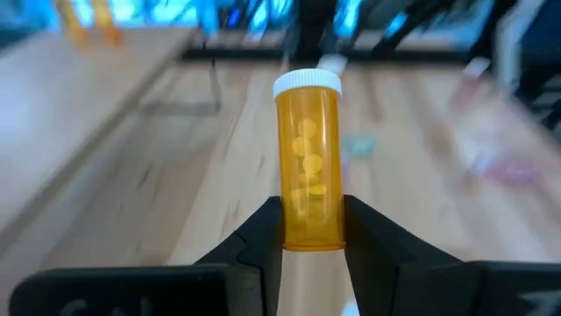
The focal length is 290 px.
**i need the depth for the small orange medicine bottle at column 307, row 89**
9.7 centimeters

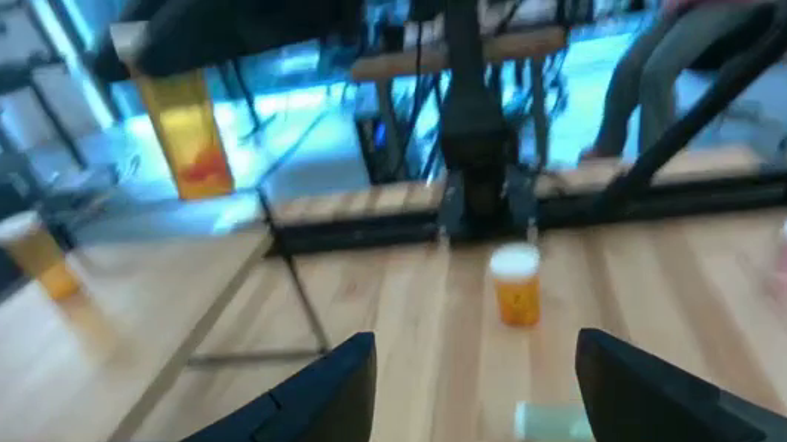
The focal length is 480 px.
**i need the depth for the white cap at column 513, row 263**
43.7 centimeters

